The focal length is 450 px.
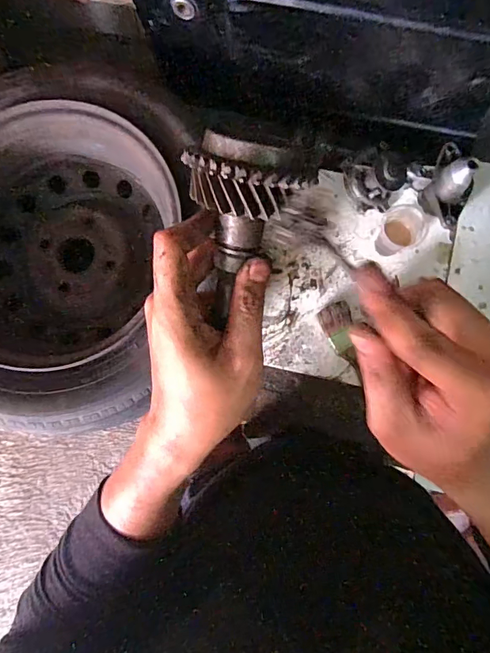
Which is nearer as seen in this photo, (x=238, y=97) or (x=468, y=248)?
(x=238, y=97)

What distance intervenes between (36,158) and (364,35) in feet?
1.743

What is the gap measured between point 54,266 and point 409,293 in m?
0.635

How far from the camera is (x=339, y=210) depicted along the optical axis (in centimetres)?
79.2

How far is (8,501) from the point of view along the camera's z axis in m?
1.333

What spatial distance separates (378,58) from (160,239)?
59.8cm

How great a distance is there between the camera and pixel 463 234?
770 millimetres

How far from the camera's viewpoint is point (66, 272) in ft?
2.354

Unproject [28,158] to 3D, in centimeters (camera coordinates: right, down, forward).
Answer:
(-35.0, -27.2, 72.4)

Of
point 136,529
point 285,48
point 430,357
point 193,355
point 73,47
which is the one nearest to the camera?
point 430,357

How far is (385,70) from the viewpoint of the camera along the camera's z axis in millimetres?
672

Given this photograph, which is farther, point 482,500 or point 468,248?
point 468,248

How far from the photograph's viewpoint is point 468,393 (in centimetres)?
20.0

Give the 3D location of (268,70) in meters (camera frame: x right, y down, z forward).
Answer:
(0.034, -0.379, 0.675)

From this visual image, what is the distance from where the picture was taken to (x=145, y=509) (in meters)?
0.280

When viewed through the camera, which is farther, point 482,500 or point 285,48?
point 285,48

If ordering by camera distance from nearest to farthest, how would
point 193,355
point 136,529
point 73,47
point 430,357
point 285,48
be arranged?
1. point 430,357
2. point 193,355
3. point 136,529
4. point 285,48
5. point 73,47

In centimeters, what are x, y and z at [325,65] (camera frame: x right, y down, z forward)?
(11.8, -38.6, 67.6)

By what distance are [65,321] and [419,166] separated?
62.0 centimetres

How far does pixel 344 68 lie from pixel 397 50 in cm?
7.4

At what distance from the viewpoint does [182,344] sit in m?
0.242

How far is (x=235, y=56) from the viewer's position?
65.7 cm

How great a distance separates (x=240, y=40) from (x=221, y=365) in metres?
0.577
